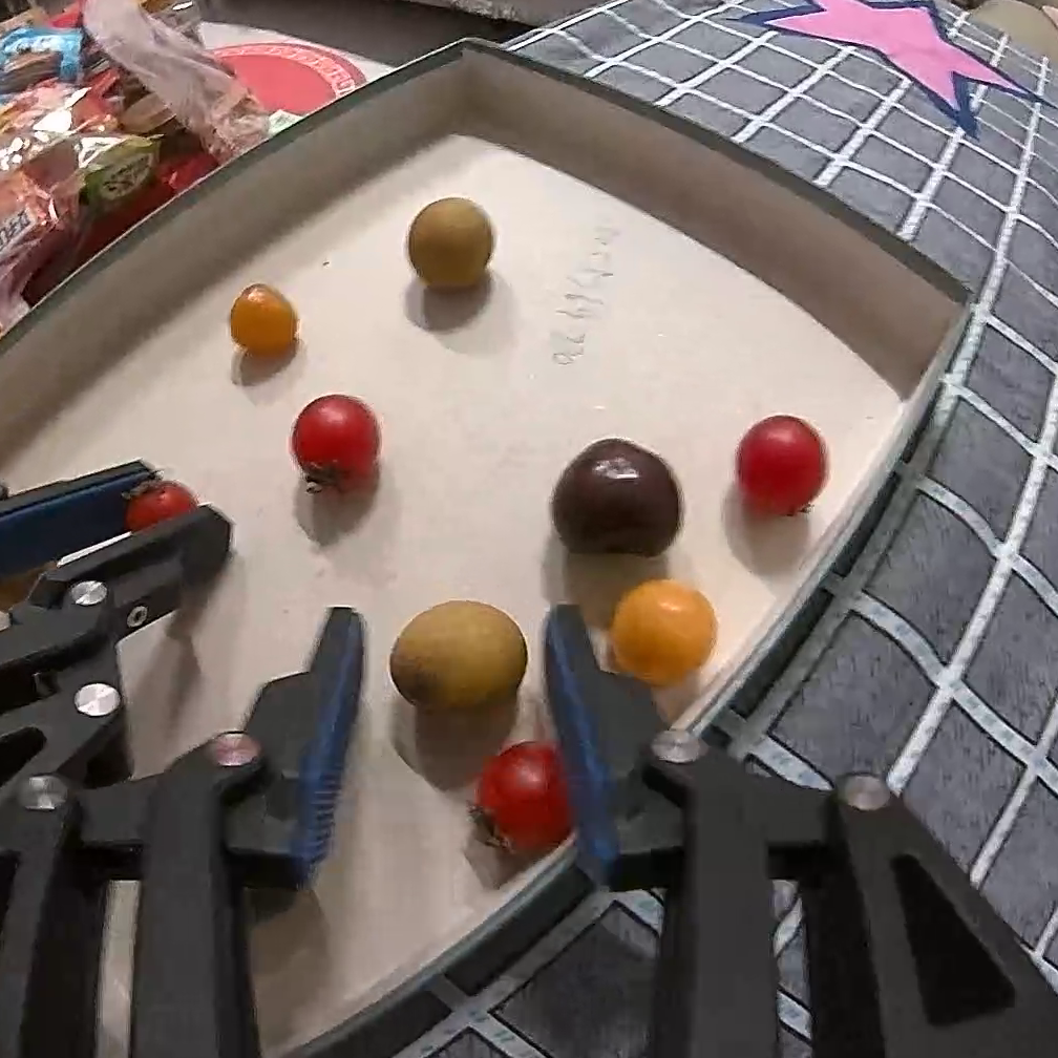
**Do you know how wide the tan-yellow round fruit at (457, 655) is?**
roughly 1.0 inches

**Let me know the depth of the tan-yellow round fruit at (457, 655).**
roughly 4.4 inches

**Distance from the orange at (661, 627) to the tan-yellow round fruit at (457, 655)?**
roughly 1.6 inches

